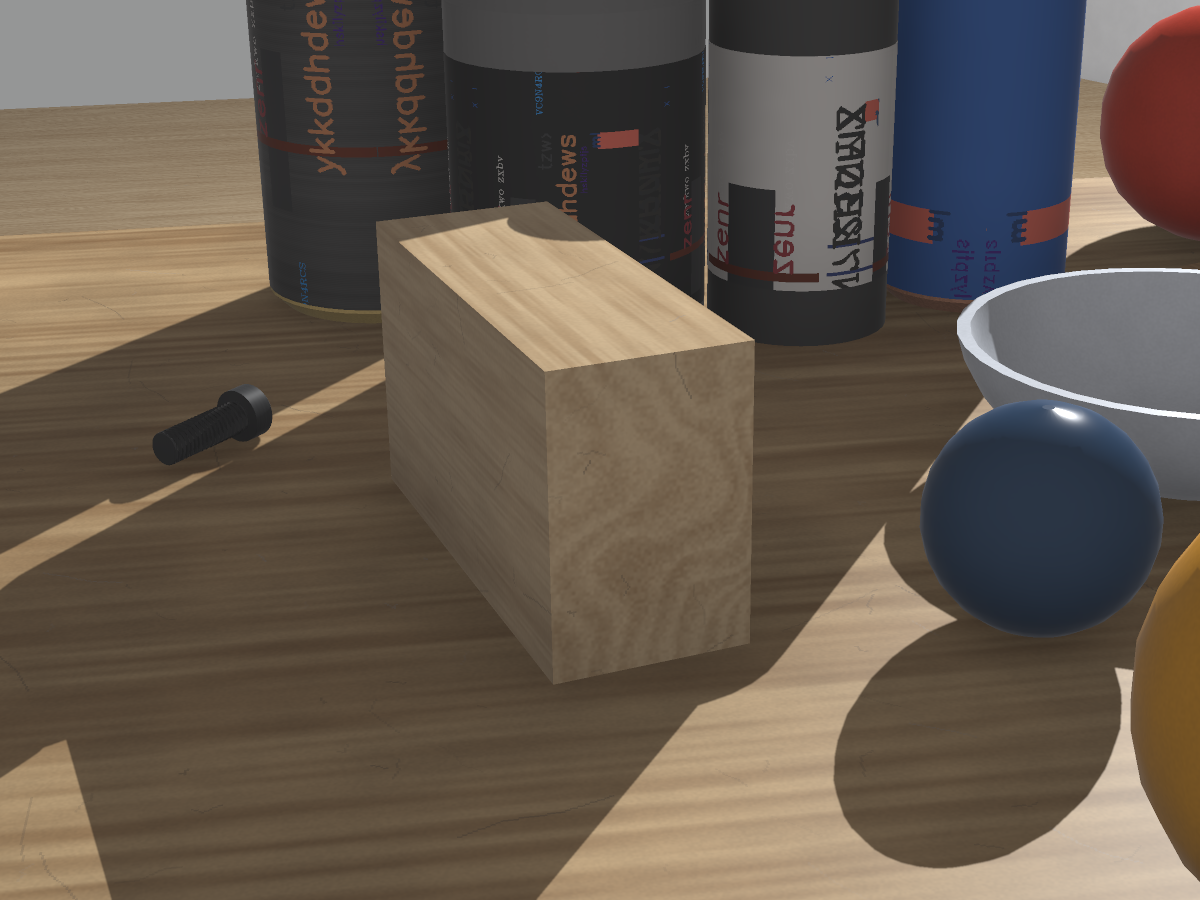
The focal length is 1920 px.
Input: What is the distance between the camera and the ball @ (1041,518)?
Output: 325 mm
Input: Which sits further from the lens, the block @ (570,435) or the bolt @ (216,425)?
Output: the bolt
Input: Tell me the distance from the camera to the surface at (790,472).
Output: 422 mm
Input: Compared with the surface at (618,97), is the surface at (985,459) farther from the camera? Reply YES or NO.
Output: NO
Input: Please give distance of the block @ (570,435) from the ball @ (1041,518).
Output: 81 mm
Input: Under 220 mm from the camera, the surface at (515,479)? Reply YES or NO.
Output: NO
